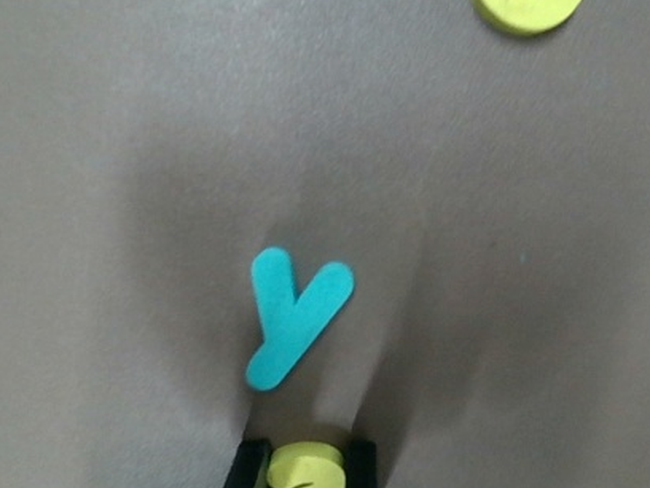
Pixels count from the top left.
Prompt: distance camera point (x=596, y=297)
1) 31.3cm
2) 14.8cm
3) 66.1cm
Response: 2) 14.8cm

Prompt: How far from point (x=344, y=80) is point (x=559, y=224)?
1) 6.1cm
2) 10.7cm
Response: 1) 6.1cm

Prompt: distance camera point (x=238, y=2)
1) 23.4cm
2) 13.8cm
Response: 2) 13.8cm

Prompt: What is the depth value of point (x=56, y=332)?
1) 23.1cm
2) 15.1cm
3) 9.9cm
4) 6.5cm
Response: 2) 15.1cm

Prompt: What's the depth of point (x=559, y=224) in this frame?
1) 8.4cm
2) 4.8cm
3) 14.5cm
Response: 3) 14.5cm

